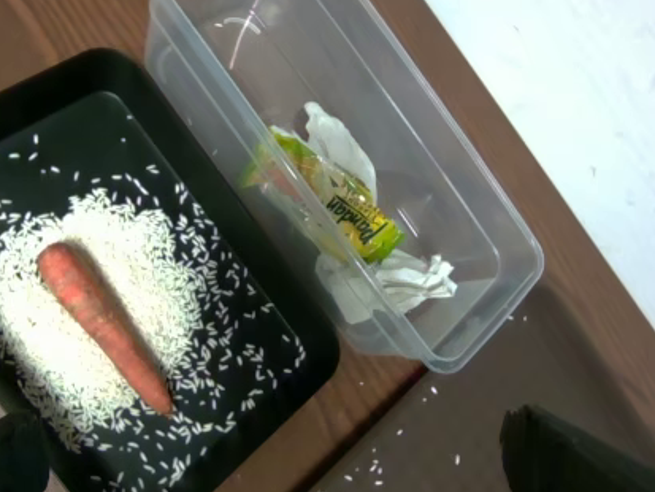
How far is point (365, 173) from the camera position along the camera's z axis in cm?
40.5

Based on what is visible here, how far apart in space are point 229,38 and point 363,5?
0.12 meters

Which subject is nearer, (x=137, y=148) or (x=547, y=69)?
(x=137, y=148)

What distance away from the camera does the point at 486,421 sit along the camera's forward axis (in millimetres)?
448

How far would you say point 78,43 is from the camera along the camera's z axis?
361 mm

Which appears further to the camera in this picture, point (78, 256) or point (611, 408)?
point (611, 408)

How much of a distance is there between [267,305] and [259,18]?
0.24 meters

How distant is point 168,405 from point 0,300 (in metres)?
0.12

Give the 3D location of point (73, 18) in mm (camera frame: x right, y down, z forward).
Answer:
(-188, -169, 363)

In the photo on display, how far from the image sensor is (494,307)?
364mm

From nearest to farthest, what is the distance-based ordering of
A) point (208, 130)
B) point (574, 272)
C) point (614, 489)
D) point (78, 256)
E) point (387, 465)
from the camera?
point (614, 489) < point (78, 256) < point (208, 130) < point (387, 465) < point (574, 272)

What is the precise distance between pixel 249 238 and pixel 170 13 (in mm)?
155

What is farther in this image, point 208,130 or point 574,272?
point 574,272

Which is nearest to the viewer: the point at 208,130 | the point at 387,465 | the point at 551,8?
the point at 208,130

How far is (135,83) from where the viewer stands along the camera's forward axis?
0.35 meters

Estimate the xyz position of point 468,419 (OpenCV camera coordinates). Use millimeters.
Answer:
(116, 144, 440)

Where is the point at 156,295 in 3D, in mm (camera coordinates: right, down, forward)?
(-118, 34, 344)

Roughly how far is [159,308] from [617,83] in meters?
0.42

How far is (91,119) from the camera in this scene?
0.35 metres

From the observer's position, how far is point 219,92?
310mm

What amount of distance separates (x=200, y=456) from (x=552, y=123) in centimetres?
43.8

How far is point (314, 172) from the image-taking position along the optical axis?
14.36 inches

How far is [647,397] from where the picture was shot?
1.791 feet
